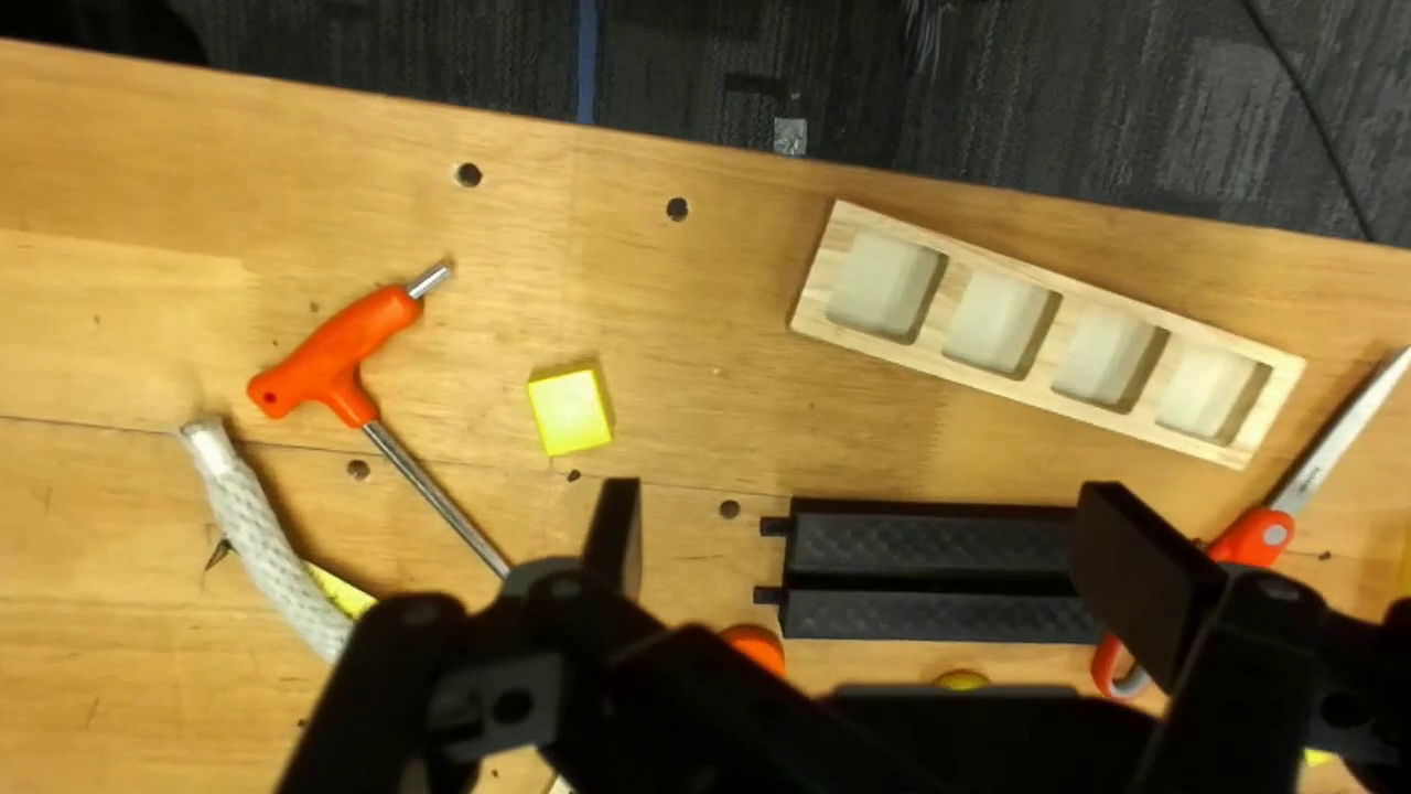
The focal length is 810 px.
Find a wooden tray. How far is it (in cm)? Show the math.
Position in the image: (1020, 382)
Edges: (1027, 404), (1070, 278)
Size in the image = √((1070 − 1027)² + (404 − 278)²) = 133 px
True size ≈ 5.4 cm
Depth = focal length × true size / size in the image = 810 × 5.4 / 133 = 32.9 cm
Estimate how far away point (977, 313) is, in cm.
33.3
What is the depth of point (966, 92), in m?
1.164
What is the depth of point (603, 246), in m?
0.317
